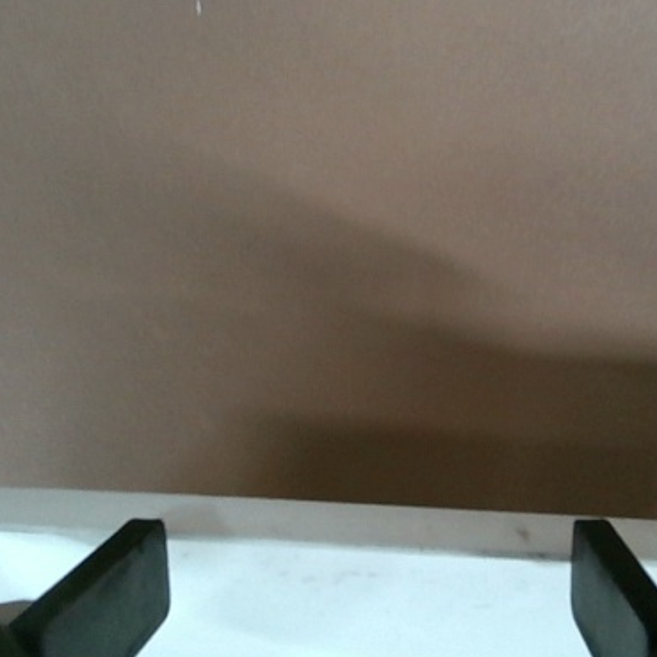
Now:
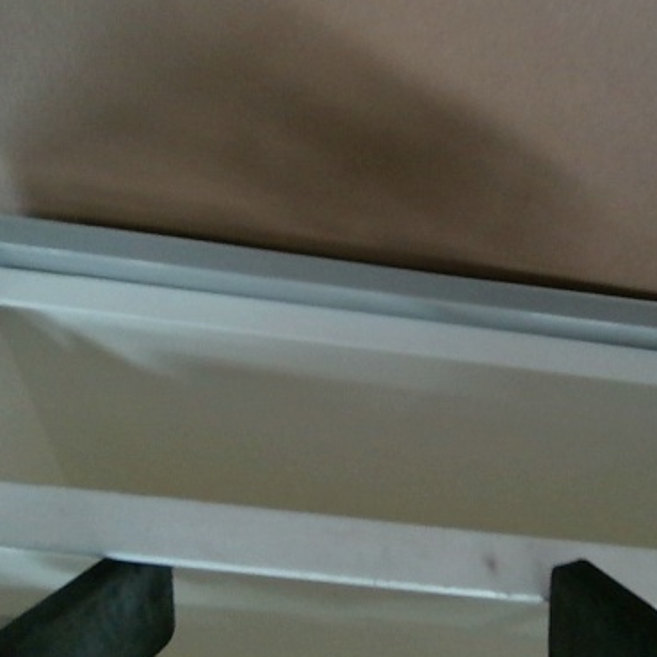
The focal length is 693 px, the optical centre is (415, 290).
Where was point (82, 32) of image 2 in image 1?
[180, 464]
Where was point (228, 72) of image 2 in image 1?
[270, 477]
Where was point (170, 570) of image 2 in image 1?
on the gripper
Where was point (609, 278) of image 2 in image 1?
hidden
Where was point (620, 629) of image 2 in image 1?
on the gripper
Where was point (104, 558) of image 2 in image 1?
on the gripper
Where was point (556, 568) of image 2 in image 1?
on the gripper
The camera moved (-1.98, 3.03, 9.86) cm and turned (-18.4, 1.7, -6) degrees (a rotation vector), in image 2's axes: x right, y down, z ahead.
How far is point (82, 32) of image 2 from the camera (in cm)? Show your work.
Match in image 1: (180, 464)
Lens distortion: small
Without the rotation = (180, 464) rotated by (18.4, -1.7, 6) degrees = (157, 213)
Parallax in y = 213 - 32 = 181 px
Pixels from centre = 213 - 290 = -77 px
Depth = (focal length · move down - pixels from centre · move ahead) / parallax = (693 · 3.03 - (-77) · 9.86) / 181 = (2099.79 - (-759.22)) / 181 = 2859.01 / 181 = 15.8 cm
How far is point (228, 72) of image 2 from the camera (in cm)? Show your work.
Match in image 1: (270, 477)
Lens distortion: small
Without the rotation = (270, 477) rotated by (18.4, -1.7, 6) degrees = (246, 234)
Parallax in y = 234 - 72 = 162 px
Pixels from centre = 234 - 290 = -56 px
Depth = (focal length · move down - pixels from centre · move ahead) / parallax = (693 · 3.03 - (-56) · 9.86) / 162 = (2099.79 - (-552.16)) / 162 = 2651.95 / 162 = 16.4 cm
